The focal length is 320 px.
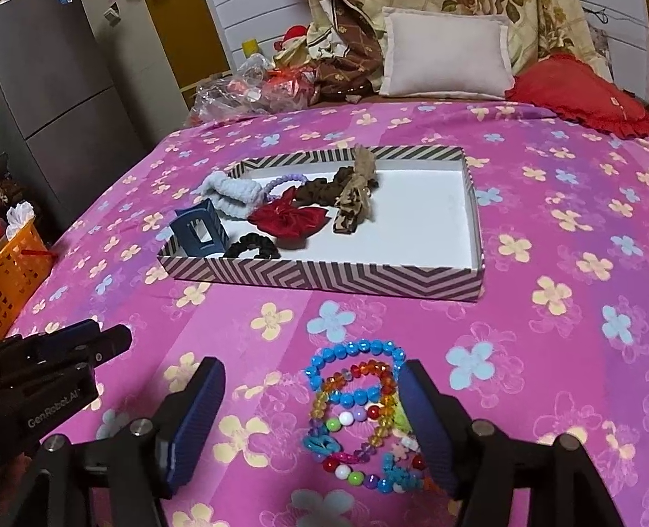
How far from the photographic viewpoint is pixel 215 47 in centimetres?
111.5

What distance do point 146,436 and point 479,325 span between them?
227 mm

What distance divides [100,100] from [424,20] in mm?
1372

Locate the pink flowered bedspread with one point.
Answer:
(557, 341)

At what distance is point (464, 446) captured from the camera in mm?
69

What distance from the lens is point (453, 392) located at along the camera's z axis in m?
0.188

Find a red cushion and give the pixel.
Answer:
(578,92)

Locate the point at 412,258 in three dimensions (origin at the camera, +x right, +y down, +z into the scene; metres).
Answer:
(0.082, -0.005, 0.288)

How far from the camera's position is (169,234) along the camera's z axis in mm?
433

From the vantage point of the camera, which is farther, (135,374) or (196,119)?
(196,119)

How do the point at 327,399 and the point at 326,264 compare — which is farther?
the point at 326,264

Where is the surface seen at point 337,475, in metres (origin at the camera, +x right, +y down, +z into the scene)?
(0.009, 0.125, 0.159)

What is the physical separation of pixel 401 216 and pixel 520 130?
0.364m

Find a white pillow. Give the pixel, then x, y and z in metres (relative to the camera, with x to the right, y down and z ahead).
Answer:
(448, 55), at (0.367, -0.608, 0.733)

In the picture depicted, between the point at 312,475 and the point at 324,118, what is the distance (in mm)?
690

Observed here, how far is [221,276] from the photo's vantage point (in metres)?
0.310

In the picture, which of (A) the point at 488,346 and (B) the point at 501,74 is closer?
(A) the point at 488,346

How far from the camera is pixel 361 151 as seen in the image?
0.381 meters

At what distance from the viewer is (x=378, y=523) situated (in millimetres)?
136

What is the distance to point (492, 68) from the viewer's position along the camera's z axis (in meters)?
0.691

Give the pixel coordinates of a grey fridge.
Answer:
[48,92]
